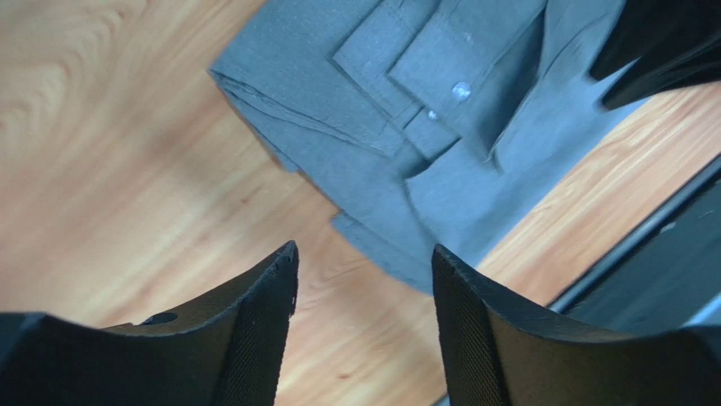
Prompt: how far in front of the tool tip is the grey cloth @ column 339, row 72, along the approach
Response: approximately 0.136 metres

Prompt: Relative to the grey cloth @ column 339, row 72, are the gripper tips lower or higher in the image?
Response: lower

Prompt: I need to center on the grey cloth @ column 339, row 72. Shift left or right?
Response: left

